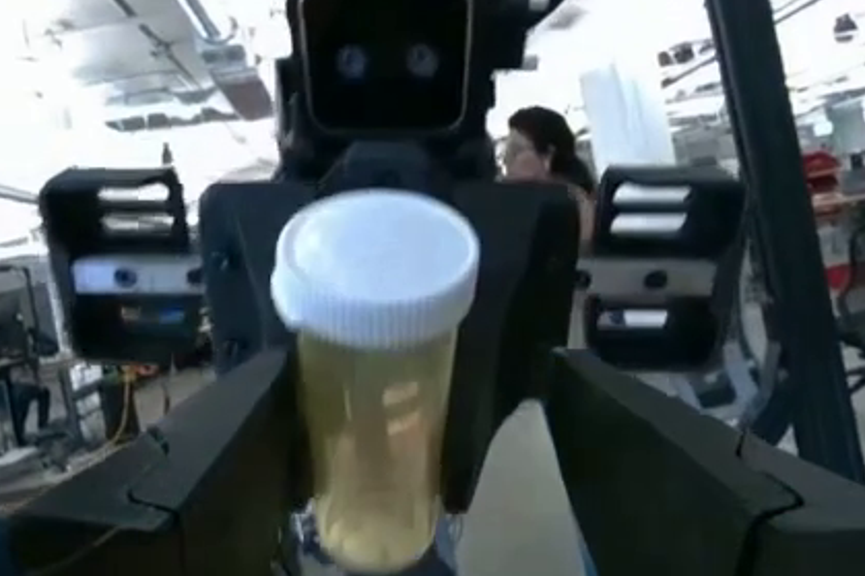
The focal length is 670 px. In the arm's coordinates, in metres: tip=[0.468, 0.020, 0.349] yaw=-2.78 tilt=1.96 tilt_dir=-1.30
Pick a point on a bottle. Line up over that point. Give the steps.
Bottle: at (385, 382)
Spot straight below the gripper: (441, 406)
Offset right in the picture ≈ -0.008 m
Offset up in the picture ≈ -0.009 m, after correcting for the viewing angle (in raw pixels, the point is above the landing spot)
Picture right, in the arm's axes = (cos(yaw), sin(yaw)) = (cos(-2.78), sin(-2.78)) = (-0.935, -0.354)
Picture up, in the arm's axes = (-sin(yaw), cos(yaw)) = (0.354, -0.935)
Move = offset right × picture right + offset up × picture up = -0.008 × (-0.935, -0.354) + (-0.009) × (0.354, -0.935) = (0.004, 0.011) m
New position = tip + move = (0.468, 0.020) + (0.004, 0.011) = (0.472, 0.031) m
Distance to move = √(0.004² + 0.011²) = 0.012 m
Lined up already (within 0.02 m)? 0.012 < 0.02, so yes
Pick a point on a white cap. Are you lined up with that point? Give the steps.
White cap: at (372, 288)
Spot straight below the gripper: (441, 406)
Offset right in the picture ≈ -0.007 m
Offset up in the picture ≈ -0.019 m, after correcting for the viewing angle (in raw pixels, the point is above the landing spot)
Picture right, in the arm's axes = (cos(yaw), sin(yaw)) = (cos(-2.78), sin(-2.78)) = (-0.935, -0.354)
Picture up, in the arm's axes = (-sin(yaw), cos(yaw)) = (0.354, -0.935)
Move = offset right × picture right + offset up × picture up = -0.007 × (-0.935, -0.354) + (-0.019) × (0.354, -0.935) = (0.000, 0.020) m
New position = tip + move = (0.468, 0.020) + (0.000, 0.020) = (0.468, 0.040) m
Distance to move = √(0.000² + 0.020²) = 0.02000 m
Lined up (within 0.02 m)? 0.02000 ≥ 0.02, so no
